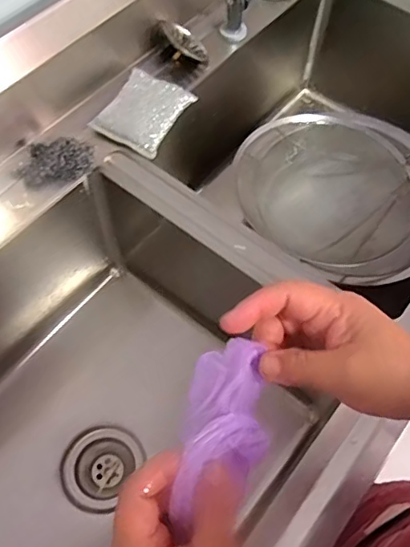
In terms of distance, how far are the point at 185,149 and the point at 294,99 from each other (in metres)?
0.401

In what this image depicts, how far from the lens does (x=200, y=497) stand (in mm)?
287

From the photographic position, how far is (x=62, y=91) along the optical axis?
745mm

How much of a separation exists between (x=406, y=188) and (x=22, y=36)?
0.629m

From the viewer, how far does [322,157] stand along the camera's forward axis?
0.918 m

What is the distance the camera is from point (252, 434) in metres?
0.300

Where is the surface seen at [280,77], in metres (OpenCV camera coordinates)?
(0.155, -0.399, 1.085)

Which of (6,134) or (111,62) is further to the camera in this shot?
(111,62)

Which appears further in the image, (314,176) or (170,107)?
(314,176)

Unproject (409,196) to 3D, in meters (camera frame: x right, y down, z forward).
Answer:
(0.338, -0.127, 0.864)

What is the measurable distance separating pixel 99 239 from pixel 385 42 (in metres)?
0.627

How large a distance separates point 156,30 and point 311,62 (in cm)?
38.2

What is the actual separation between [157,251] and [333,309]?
0.535 m

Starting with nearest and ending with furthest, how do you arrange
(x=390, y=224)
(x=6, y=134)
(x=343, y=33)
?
1. (x=6, y=134)
2. (x=390, y=224)
3. (x=343, y=33)

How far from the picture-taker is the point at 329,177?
0.933 metres

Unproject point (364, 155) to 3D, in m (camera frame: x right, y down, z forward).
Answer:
(0.278, -0.203, 0.914)

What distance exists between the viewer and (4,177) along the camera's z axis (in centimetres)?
69.5

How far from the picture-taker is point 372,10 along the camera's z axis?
0.925 m

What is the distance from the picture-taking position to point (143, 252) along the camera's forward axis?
2.742ft

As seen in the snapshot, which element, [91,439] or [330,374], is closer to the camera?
[330,374]

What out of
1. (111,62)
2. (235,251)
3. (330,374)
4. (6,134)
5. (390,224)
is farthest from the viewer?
(390,224)

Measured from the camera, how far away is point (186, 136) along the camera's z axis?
0.821m

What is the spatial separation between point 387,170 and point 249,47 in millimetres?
365
